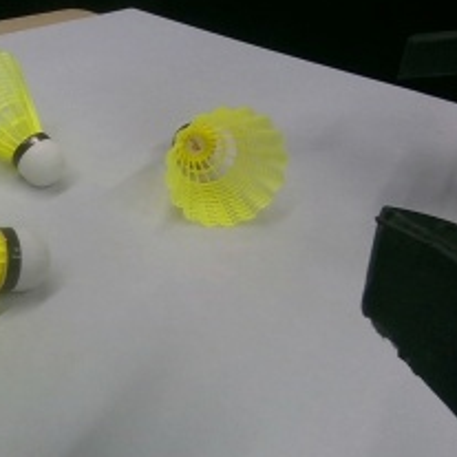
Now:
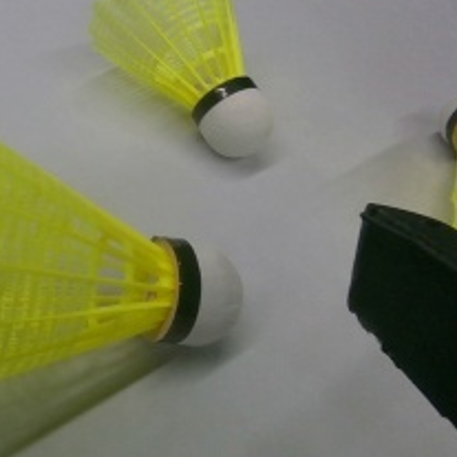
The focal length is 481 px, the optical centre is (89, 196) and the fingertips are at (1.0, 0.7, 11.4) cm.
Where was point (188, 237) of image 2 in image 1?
[13, 225]
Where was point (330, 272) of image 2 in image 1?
[114, 242]
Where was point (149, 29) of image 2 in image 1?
out of view
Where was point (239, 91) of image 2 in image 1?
[39, 142]
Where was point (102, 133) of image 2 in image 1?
out of view
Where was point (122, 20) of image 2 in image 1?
out of view
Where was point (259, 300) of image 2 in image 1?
[66, 262]
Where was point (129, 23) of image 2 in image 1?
out of view
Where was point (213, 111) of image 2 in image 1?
[24, 157]
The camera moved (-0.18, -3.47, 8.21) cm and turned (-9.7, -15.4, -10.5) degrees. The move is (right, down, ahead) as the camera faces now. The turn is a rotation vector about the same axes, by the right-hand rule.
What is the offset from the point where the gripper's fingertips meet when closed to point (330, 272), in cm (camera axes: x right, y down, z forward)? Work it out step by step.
Same point in image 1: (114, 242)
Lens distortion: small
Without the rotation = (114, 242) rotated by (9.7, 15.4, 10.5) degrees = (246, 177)
Shift in y = 177 - 272 = -95 px
Pixels from centre = 177 - 196 = -19 px
Depth = (focal length * move down - pixels from centre * move ahead) / shift = (481 * (-3.47) - (-19) * 8.21) / (-95) = (-1669.07 - (-155.99)) / (-95) = -1513.08 / (-95) = 15.9 cm
Right of the camera = (x - centre x) * depth / focal length = (330 - 89) * 15.9 / 481 = 8.0 cm
Down from the camera = (y - centre y) * depth / focal length = (272 - 196) * 15.9 / 481 = 2.5 cm
Offset = (right, down, depth) - fingertips = (8.0, 2.5, 15.9) - (1.0, 0.7, 11.4) = (7.0, 1.8, 4.5) cm
Between the fingers? no
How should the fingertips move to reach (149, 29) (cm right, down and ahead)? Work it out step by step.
Same point in image 1: out of view, so can't triangulate
Estimated depth: about 18.4 cm
Right of the camera = (x - centre x) * depth / focal length = (149 - 89) * 18.4 / 481 = 2.3 cm
Down from the camera = (y - centre y) * depth / focal length = (29 - 196) * 18.4 / 481 = -6.4 cm
Offset = (right, down, depth) - fingertips = (2.3, -6.4, 18.4) - (1.0, 0.7, 11.4) = (1.3, -7.1, 7.0) cm
Between the fingers? no
